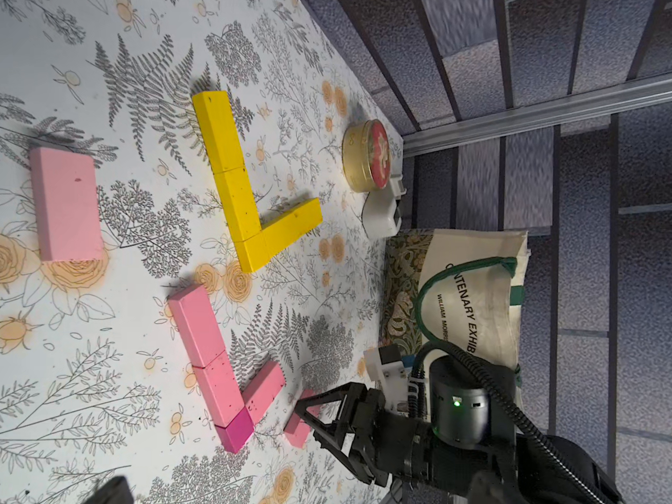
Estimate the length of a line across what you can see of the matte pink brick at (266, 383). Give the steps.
Actual size ≈ 5.5 cm
Edges: (248, 411), (279, 365)
Size in pixels = √((279 - 248)² + (411 - 365)²) = 55 px
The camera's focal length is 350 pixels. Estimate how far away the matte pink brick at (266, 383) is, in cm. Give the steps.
Distance = focal length × actual size / size in pixels = 350 × 5.5 / 55 = 35.0 cm
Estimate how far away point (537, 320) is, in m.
0.66
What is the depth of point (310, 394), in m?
0.46
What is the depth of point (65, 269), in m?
0.21
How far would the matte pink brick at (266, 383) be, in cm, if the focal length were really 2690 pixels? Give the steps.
Distance = focal length × actual size / size in pixels = 2690 × 5.5 / 55 = 269.0 cm
